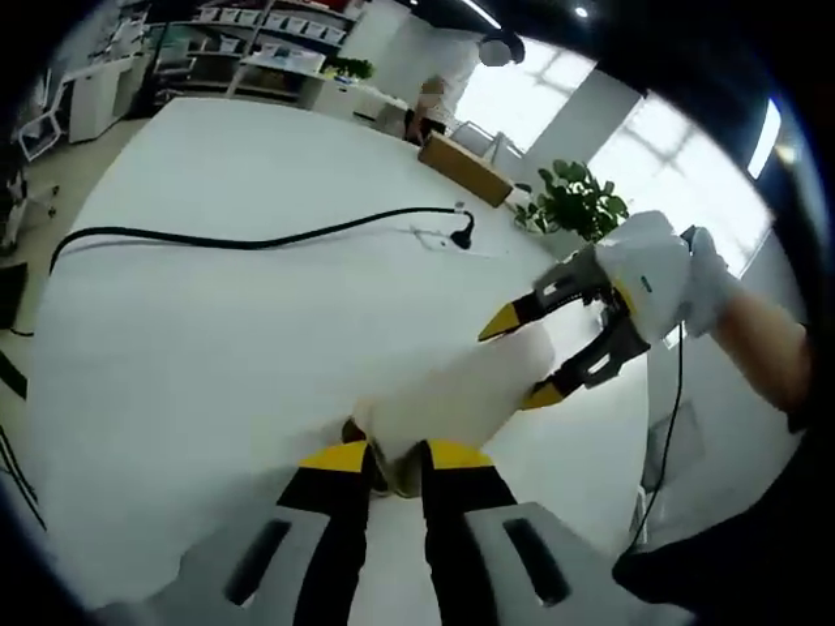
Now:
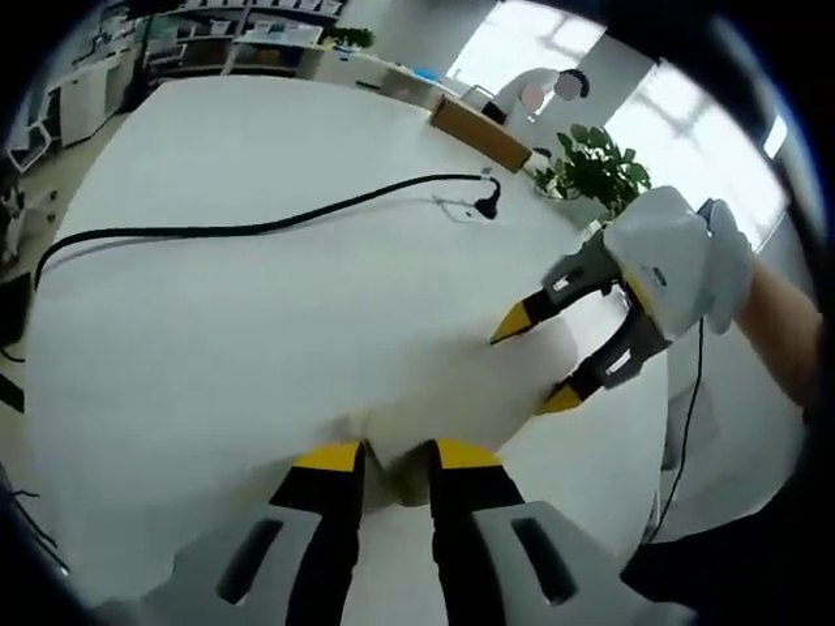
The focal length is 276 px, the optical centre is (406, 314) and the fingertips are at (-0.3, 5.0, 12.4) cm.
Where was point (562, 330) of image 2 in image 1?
[543, 336]
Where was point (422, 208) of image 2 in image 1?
[400, 237]
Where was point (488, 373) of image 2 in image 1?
[473, 373]
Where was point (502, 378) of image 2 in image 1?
[486, 377]
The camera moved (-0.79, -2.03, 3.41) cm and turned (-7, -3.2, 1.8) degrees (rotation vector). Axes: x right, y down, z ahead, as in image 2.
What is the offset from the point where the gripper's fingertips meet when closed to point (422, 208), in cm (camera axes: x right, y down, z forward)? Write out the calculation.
Match in image 1: (400, 237)
Lens distortion: too large to triangulate
Depth by eye ≈ 30.9 cm
Right of the camera ≈ 1.8 cm
Down from the camera ≈ -12.5 cm
Offset = (right, down, depth) − fingertips = (1.8, -12.5, 30.9) − (-0.3, 5.0, 12.4) = (2.1, -17.5, 18.5) cm
Would the fingertips close on that exact spot? no
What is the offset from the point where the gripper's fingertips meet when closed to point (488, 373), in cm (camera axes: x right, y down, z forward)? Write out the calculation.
Match in image 1: (473, 373)
Lens distortion: small
With the camera's turn undone = (473, 373) rotated by (7, 3.2, -1.8) degrees = (490, 337)
Parallax in y = 337 − 373 = -36 px
Pixels from centre = 337 − 314 = 23 px
Depth = (focal length × move down − pixels from centre × move ahead) / parallax = (276 × (-2.03) − 23 × 3.41) / (-36) = (-560.28 − 78.43) / (-36) = -638.71 / (-36) = 17.7 cm
Right of the camera ≈ 5.5 cm
Down from the camera ≈ 4.0 cm
Offset = (right, down, depth) − fingertips = (5.5, 4.0, 17.7) − (-0.3, 5.0, 12.4) = (5.8, -1.0, 5.3) cm
Would the fingertips close on that exact spot? no
